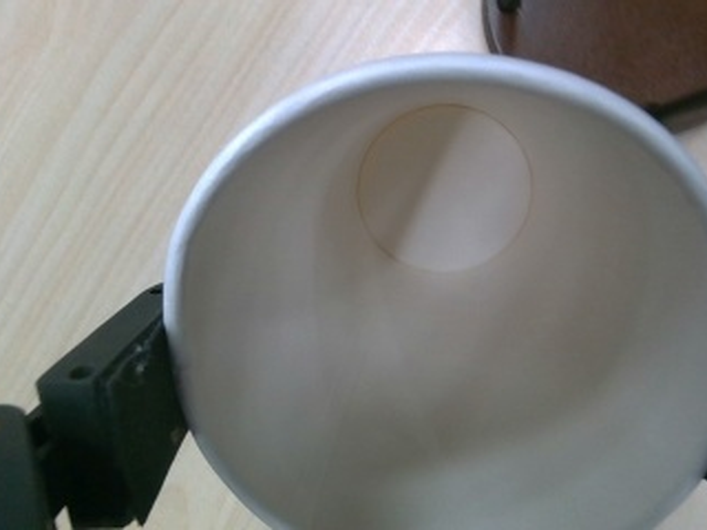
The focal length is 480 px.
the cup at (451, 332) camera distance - 129 millimetres
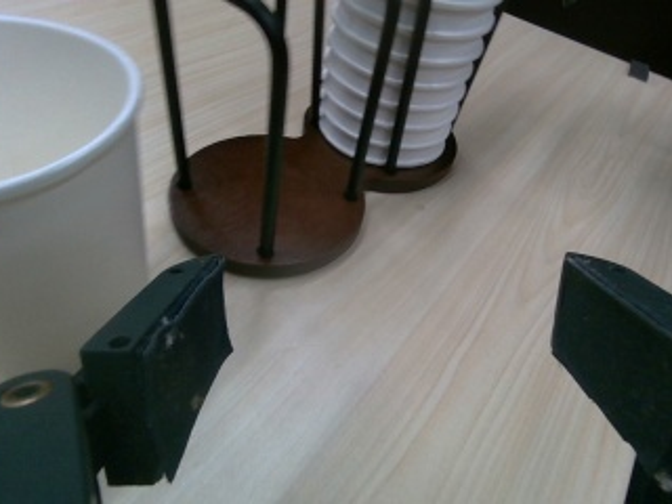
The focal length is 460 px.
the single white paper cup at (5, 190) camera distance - 102 millimetres
